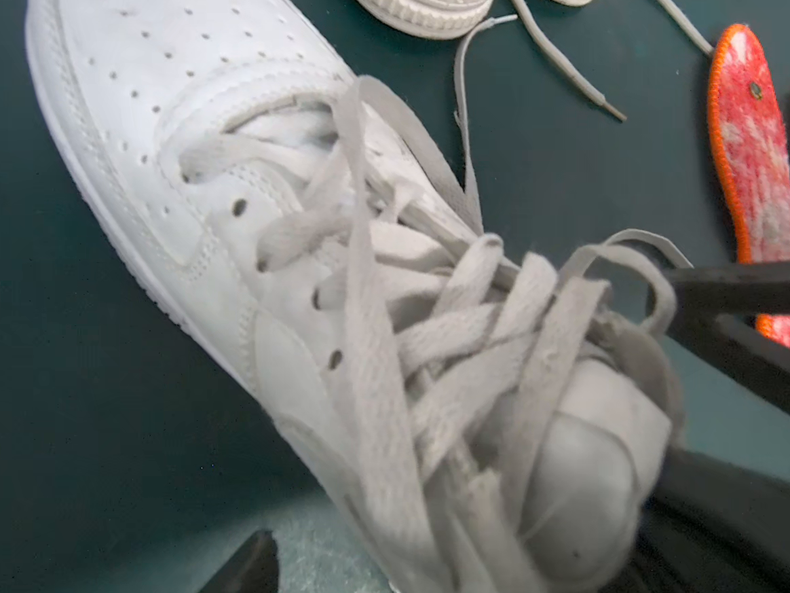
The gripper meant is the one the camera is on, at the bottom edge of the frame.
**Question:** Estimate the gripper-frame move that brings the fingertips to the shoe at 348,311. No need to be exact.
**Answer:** 2 centimeters left, then 5 centimeters up, then 1 centimeter forward

